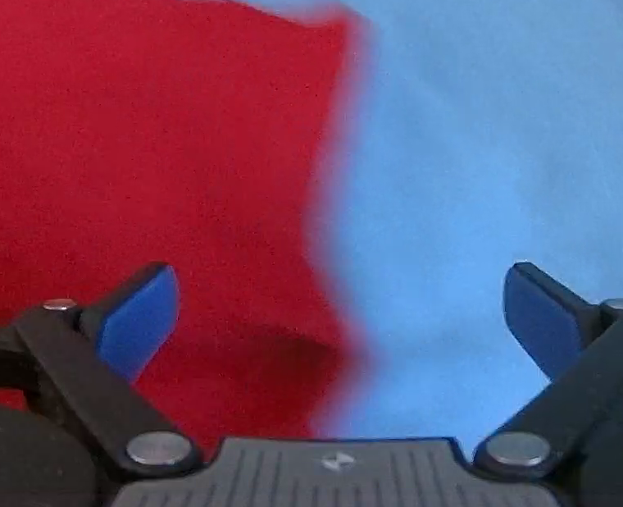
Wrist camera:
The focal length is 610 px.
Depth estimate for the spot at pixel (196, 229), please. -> 22.3 centimetres
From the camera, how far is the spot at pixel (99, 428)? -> 6.8 centimetres
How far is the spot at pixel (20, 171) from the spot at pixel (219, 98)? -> 9.4 centimetres
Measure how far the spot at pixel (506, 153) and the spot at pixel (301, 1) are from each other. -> 15.2 centimetres
